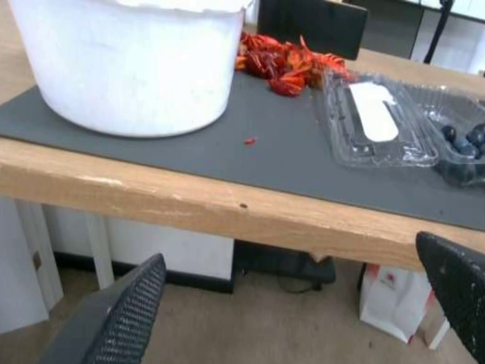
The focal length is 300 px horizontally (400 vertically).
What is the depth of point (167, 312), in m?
1.10
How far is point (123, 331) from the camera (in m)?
0.09
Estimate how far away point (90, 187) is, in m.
0.23
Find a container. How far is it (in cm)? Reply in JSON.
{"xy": [126, 67], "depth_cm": 23.1}
